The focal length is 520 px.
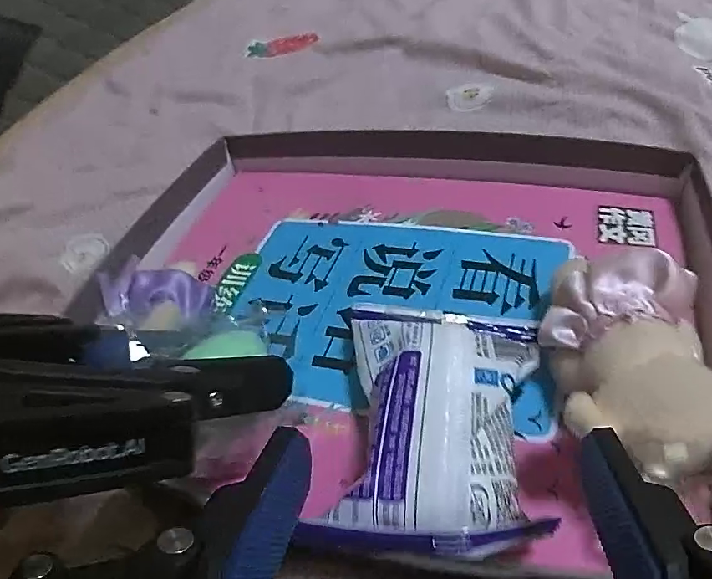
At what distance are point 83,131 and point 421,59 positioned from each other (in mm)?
335

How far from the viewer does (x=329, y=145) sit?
31.5cm

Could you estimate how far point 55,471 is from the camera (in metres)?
0.085

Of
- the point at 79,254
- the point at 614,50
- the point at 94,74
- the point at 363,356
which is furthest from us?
the point at 94,74

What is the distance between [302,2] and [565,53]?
0.351 m

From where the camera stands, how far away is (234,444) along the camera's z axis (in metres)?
0.173

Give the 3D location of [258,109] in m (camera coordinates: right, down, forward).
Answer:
(-0.084, -0.146, 0.402)

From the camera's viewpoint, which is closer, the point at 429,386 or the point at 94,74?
the point at 429,386

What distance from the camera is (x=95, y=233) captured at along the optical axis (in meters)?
0.329

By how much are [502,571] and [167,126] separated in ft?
1.379

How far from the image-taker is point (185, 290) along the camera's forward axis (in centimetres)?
22.7

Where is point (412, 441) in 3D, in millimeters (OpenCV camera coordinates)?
(15, 42, 138)

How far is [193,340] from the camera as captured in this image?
0.196 metres

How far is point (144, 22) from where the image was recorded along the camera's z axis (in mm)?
711

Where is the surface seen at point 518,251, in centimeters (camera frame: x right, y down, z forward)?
(7.9, -1.9, 24.2)

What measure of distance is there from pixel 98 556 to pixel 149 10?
2.666 feet

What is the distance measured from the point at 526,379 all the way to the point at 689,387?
7.0 cm

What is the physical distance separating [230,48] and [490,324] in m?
0.455

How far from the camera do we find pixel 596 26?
40.1 centimetres

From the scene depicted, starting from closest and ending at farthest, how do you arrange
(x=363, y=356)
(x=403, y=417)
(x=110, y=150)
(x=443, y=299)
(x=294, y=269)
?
(x=403, y=417) → (x=363, y=356) → (x=443, y=299) → (x=294, y=269) → (x=110, y=150)

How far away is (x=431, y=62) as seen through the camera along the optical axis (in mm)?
393

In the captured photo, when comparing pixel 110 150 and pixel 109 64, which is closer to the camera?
pixel 110 150
